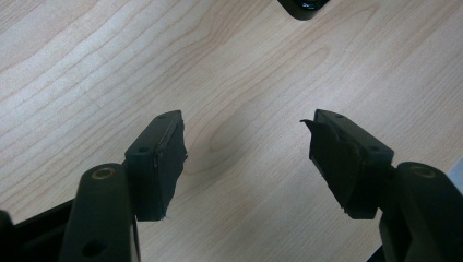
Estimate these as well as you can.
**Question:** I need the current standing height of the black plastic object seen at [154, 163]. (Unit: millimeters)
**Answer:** 64 millimeters.

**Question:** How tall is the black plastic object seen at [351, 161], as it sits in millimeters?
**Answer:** 76 millimeters.

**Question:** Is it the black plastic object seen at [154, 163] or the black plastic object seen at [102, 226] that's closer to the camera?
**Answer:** The black plastic object seen at [102, 226].

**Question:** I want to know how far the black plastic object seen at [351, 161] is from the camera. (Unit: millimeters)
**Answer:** 90 millimeters.

